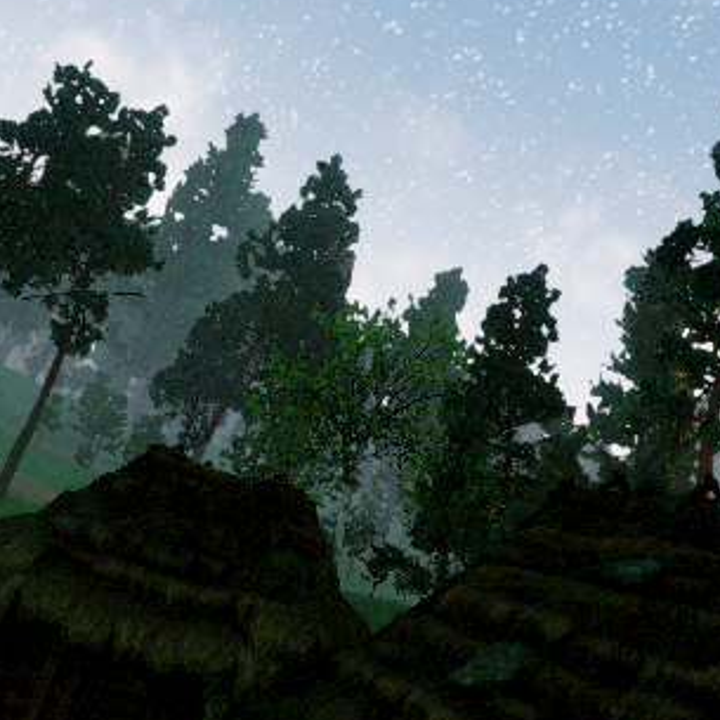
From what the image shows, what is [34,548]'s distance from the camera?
1359cm

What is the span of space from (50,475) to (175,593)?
75701 millimetres

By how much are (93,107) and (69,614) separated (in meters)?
63.0

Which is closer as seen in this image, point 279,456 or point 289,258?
point 279,456

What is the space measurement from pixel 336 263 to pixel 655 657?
7204 centimetres

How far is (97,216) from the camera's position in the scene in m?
64.4

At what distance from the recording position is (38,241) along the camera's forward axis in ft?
201

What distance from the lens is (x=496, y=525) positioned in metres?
45.1

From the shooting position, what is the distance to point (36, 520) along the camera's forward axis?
1425 centimetres

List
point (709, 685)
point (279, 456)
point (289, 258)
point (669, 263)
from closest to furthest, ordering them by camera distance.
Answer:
point (709, 685) → point (669, 263) → point (279, 456) → point (289, 258)

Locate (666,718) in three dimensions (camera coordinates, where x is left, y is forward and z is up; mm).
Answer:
(-3065, 7819, -3492)

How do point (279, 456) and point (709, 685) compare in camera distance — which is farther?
point (279, 456)

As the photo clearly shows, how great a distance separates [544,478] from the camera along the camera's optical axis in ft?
195

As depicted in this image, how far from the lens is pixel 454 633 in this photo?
11.5 metres

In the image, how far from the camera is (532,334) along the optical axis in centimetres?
5068

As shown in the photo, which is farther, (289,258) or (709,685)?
(289,258)

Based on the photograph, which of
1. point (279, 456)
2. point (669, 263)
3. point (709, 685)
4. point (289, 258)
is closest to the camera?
point (709, 685)

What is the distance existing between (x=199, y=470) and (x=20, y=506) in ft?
185

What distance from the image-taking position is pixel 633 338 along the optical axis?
7393 cm

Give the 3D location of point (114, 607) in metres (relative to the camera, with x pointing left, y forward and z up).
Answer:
(3.92, 13.15, -3.88)

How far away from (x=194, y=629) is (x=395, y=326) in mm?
50045

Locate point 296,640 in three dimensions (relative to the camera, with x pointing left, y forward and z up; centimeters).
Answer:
(97, 1289, -438)

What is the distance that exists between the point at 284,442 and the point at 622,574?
185 ft
